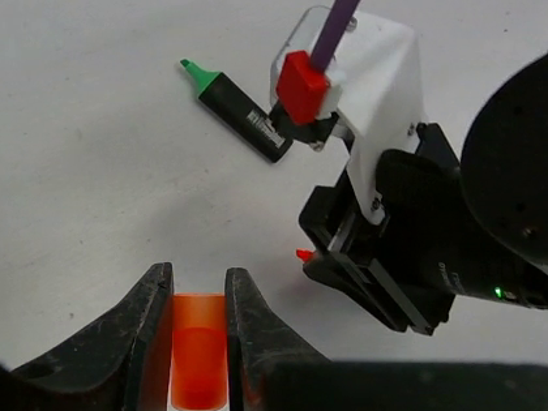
Is the camera closer to the spot at (470, 141) than to the spot at (80, 48)?
Yes
How long would a straight line from the spot at (513, 345) to the spot at (345, 355) be in cm?
15.2 centimeters
Which is farther away in this picture, the spot at (513, 345) or the spot at (345, 355)?
The spot at (513, 345)
